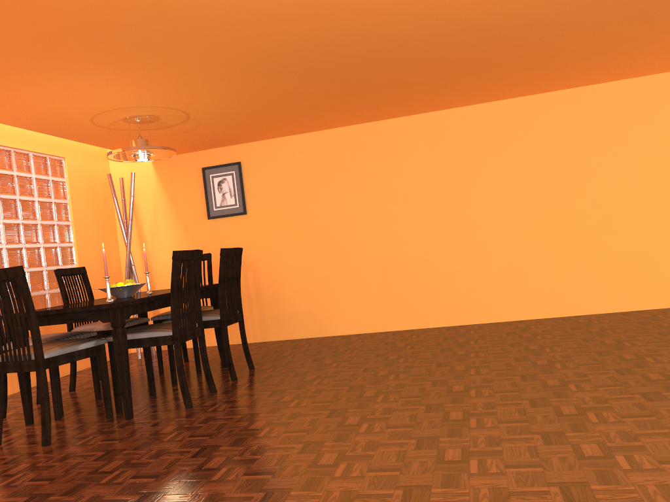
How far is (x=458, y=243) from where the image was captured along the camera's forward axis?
459cm

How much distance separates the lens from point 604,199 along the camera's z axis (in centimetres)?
434

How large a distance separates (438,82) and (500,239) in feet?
4.62

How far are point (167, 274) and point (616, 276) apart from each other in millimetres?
3697

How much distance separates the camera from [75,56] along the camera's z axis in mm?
2622

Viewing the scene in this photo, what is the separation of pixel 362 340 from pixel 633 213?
2.22 metres

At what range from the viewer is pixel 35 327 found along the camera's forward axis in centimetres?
257

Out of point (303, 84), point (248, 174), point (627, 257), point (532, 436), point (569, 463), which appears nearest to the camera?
point (569, 463)

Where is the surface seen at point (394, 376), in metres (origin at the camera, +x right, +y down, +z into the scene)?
(0.32, 0.67, 3.10)

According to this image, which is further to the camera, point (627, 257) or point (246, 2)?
point (627, 257)

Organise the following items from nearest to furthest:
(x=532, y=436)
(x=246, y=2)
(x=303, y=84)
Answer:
1. (x=532, y=436)
2. (x=246, y=2)
3. (x=303, y=84)

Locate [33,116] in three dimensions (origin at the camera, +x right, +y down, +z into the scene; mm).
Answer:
(-1799, -805, 3457)

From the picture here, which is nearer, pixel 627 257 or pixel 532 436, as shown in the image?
pixel 532 436

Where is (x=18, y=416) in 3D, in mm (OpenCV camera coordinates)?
(-1752, 915, 3214)

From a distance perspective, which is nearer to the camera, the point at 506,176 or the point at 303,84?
the point at 303,84

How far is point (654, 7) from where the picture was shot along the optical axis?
2.87 m

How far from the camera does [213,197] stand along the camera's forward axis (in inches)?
198

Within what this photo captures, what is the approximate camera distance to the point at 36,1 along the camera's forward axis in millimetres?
2074

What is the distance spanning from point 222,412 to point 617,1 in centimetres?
270

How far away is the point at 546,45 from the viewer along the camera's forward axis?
3.26 meters

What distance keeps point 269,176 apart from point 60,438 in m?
2.82

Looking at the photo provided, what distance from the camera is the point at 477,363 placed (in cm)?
317

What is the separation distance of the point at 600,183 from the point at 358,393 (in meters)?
2.69
